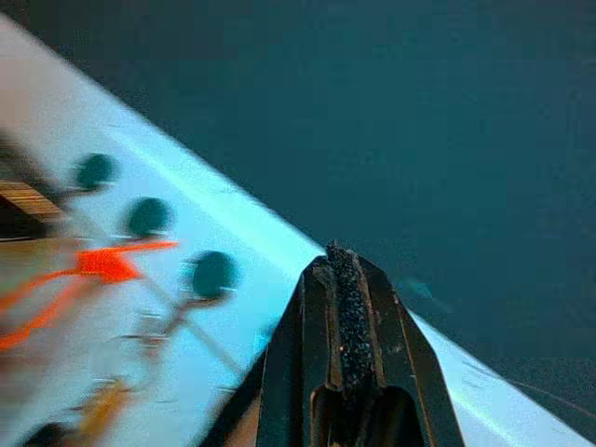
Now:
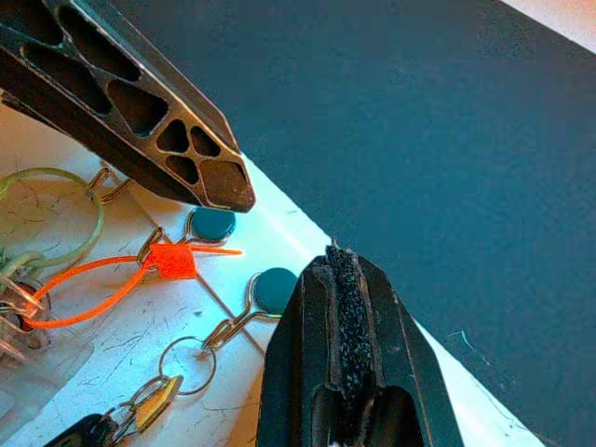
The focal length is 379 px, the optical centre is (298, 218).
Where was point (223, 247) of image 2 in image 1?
[158, 242]
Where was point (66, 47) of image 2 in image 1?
moved
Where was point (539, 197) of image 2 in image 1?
[501, 114]
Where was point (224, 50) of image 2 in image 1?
[151, 40]
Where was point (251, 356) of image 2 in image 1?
[193, 344]
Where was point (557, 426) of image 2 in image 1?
[527, 367]
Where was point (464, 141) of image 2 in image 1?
[408, 70]
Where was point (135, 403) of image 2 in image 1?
[86, 407]
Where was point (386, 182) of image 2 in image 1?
[324, 136]
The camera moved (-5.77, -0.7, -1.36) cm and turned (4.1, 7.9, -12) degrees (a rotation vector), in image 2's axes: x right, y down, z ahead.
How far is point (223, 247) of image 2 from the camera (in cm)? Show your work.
Same point in image 1: (158, 242)
Lens distortion: small
Without the rotation = (158, 242) rotated by (-4.1, -7.9, 12) degrees = (89, 234)
Disparity in x = 89 − 223 = -134 px
Pixels from centre = 89 − 298 = -209 px
Depth = (focal length × move right − pixels from centre × move ahead) ÷ disparity = (379 × (-5.77) − (-209) × (-1.36)) ÷ (-134) = (-2186.83 − 284.24) ÷ (-134) = -2471.07 ÷ (-134) = 18.4 cm
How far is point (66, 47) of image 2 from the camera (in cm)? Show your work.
Same point in image 1: it moved, so can't triangulate
Depth by eye ≈ 7.6 cm
